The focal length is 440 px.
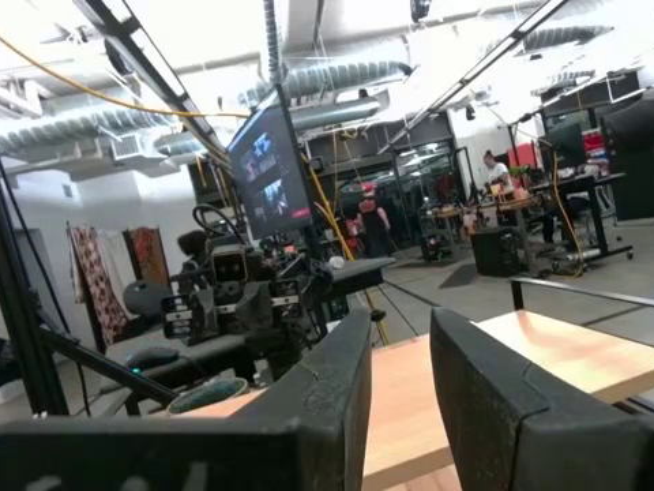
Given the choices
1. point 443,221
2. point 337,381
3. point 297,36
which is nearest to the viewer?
point 337,381

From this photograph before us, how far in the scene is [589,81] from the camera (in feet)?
15.042

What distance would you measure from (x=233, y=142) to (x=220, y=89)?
3.011 meters

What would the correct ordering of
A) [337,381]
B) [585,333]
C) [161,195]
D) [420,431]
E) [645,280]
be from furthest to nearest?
1. [161,195]
2. [645,280]
3. [585,333]
4. [420,431]
5. [337,381]

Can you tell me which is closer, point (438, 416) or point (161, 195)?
point (438, 416)

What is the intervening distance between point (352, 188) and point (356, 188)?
48 mm

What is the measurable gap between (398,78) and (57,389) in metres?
4.422

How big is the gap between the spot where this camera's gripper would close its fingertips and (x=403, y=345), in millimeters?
366

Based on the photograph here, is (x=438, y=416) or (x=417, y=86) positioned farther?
(x=417, y=86)

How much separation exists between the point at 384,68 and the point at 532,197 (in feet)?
6.436

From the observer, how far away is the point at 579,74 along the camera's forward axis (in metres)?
4.671

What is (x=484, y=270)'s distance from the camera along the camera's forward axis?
15.190 feet

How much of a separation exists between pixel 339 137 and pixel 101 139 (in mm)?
2459

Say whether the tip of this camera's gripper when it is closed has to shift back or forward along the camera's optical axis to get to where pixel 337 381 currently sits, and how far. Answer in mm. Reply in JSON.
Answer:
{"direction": "back", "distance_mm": 40}

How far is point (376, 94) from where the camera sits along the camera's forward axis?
4.912 meters

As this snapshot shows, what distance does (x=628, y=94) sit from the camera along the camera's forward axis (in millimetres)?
4513

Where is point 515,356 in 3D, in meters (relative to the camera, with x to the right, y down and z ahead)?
(0.033, 0.020, 0.075)

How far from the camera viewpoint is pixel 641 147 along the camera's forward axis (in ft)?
13.922

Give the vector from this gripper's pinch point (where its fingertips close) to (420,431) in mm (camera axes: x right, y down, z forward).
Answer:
(41, 102, 173)

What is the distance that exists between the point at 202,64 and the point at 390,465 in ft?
14.391

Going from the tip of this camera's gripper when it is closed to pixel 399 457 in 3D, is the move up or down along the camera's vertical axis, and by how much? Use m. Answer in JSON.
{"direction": "down", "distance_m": 0.107}

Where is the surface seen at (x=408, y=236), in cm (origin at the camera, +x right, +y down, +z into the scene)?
(98.6, -10.7, 525.4)

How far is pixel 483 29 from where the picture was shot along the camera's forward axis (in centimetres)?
439.1

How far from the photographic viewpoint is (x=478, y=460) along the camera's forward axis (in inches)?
2.99

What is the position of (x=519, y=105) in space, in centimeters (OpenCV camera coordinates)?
(221.3, -160.2, 486.3)

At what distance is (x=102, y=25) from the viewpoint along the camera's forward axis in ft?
7.297

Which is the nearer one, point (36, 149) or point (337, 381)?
point (337, 381)
